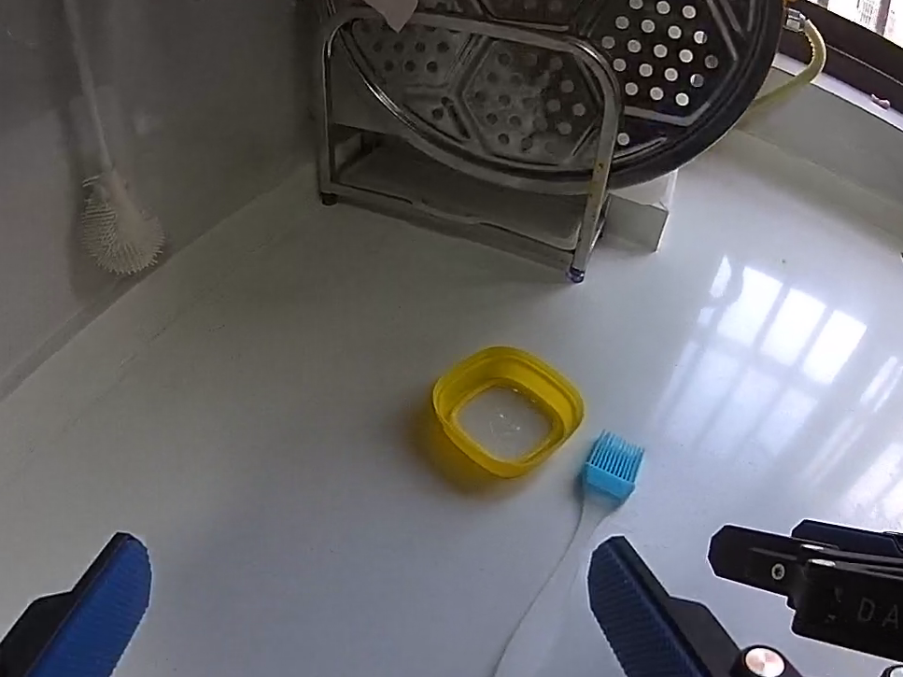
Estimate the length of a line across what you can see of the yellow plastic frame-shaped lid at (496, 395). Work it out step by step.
True size ≈ 7.0 cm
Opposite edges: (464, 360), (550, 455)
Apparent size = √((550 − 464)² + (455 − 360)²) = 128 px
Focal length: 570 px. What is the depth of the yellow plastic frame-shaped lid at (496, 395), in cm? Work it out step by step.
Distance from the camera = focal length × true size / apparent size = 570 × 7.0 / 128 = 31.2 cm
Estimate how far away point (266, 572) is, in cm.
24.3
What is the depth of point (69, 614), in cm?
8.0
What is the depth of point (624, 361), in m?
0.332
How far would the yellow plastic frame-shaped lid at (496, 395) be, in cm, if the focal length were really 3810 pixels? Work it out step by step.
Distance from the camera = focal length × true size / apparent size = 3810 × 7.0 / 128 = 208.4 cm
